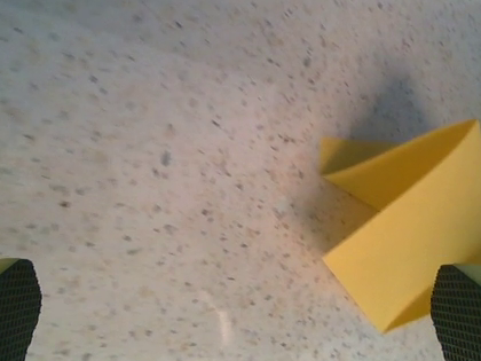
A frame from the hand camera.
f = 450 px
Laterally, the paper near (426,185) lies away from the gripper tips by 9cm right.
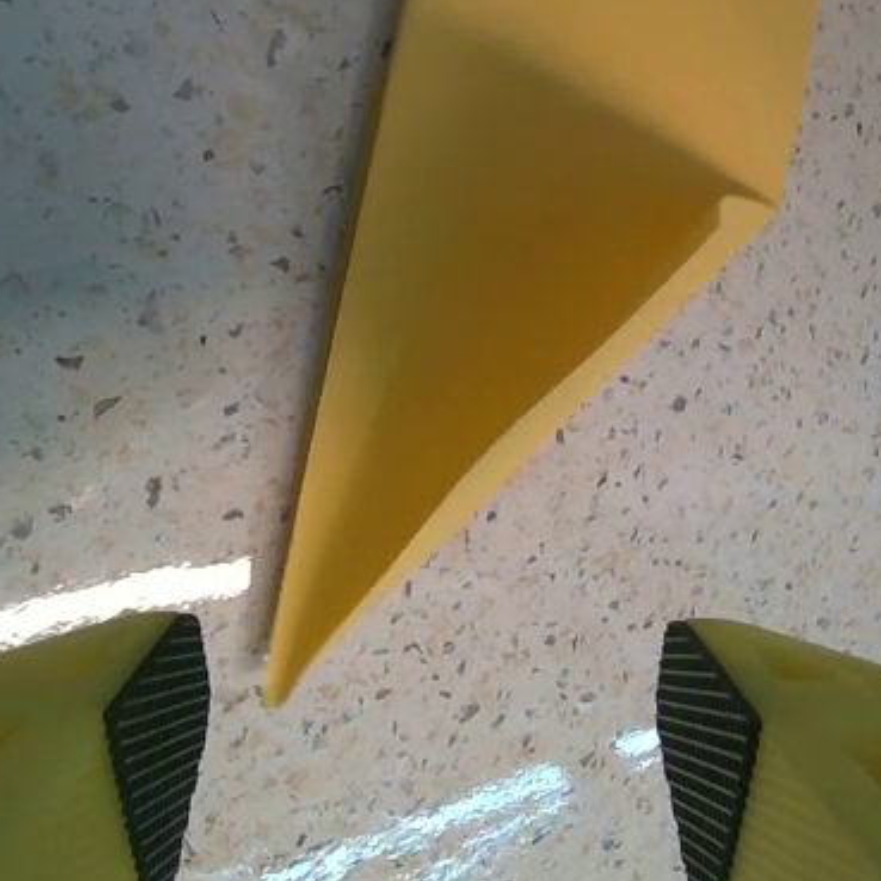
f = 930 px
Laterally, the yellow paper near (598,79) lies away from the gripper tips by 3cm right.
